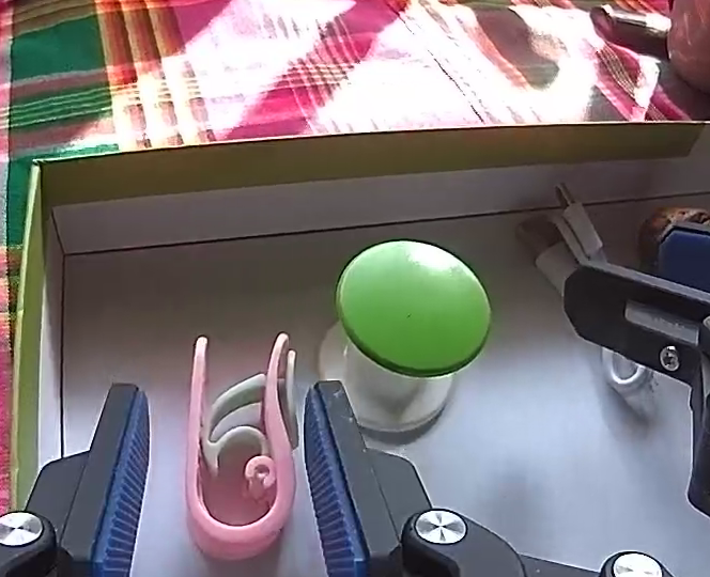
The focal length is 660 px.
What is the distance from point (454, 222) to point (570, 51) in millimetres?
134

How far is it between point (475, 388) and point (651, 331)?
51 millimetres

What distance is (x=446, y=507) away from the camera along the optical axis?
144 mm

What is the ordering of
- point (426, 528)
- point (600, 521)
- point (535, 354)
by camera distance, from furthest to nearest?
point (535, 354) → point (600, 521) → point (426, 528)

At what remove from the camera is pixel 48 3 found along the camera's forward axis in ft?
0.78

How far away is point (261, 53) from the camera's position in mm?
231

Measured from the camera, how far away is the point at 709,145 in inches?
7.93

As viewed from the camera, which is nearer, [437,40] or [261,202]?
[261,202]

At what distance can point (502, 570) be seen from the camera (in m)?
0.08

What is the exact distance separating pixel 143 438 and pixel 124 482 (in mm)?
20

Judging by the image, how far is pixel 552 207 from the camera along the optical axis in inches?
7.95

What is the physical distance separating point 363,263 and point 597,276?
0.178 ft

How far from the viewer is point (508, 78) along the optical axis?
0.813ft

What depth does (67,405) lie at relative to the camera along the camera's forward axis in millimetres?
139

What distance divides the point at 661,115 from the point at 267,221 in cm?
18.5

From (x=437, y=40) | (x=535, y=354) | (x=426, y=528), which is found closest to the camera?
(x=426, y=528)

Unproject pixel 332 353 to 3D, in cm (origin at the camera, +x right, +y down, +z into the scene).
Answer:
(-0.5, 1.5, 15.8)

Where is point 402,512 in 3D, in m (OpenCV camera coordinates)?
(0.007, 0.031, 0.088)

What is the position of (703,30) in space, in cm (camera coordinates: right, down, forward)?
(15.9, -10.6, 24.6)

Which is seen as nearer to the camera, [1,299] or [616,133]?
[1,299]

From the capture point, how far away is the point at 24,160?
182 mm

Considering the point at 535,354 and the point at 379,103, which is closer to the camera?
the point at 535,354
